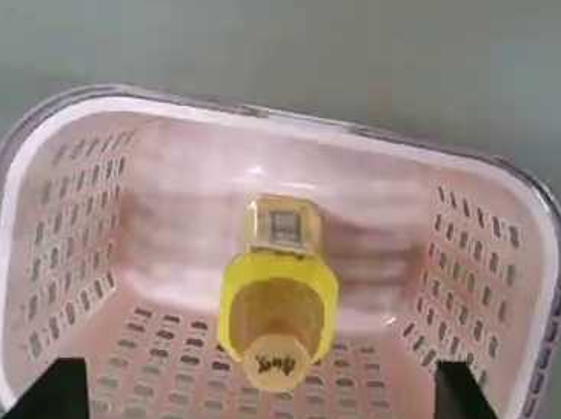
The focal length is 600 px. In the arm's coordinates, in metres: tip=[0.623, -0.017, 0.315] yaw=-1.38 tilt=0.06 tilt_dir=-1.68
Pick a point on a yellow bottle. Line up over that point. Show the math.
Yellow bottle: at (280, 296)
Going straight down, the gripper lands at: (270, 183)
Offset right in the image ≈ 0.005 m
Offset up in the image ≈ -0.026 m
Image right, in the arm's axes = (cos(yaw), sin(yaw)) = (cos(-1.38), sin(-1.38)) = (0.190, -0.982)
Image up, in the arm's axes = (-sin(yaw), cos(yaw)) = (0.982, 0.190)
Move = offset right × image right + offset up × image up = 0.005 × (0.190, -0.982) + (-0.026) × (0.982, 0.190) = (-0.025, -0.010) m
Goal = tip + move = (0.623, -0.017) + (-0.025, -0.010) = (0.598, -0.027) m
Length of the move = √((-0.025)² + (-0.010)²) = 0.027 m
Lined up to begin with (within 0.02 m)? 0.027 ≥ 0.02, so no
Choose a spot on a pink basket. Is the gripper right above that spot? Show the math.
Pink basket: at (163, 412)
Going straight down, the gripper lands at: (270, 183)
Offset right in the image ≈ -0.065 m
Offset up in the image ≈ -0.118 m
Image right, in the arm's axes = (cos(yaw), sin(yaw)) = (cos(-1.38), sin(-1.38)) = (0.190, -0.982)
Image up, in the arm's axes = (-sin(yaw), cos(yaw)) = (0.982, 0.190)
Move = offset right × image right + offset up × image up = -0.065 × (0.190, -0.982) + (-0.118) × (0.982, 0.190) = (-0.128, 0.041) m
Goal = tip + move = (0.623, -0.017) + (-0.128, 0.041) = (0.495, 0.024) m
Length of the move = √((-0.128)² + 0.041²) = 0.134 m
Lined up (within 0.02 m)? 0.134 ≥ 0.02, so no
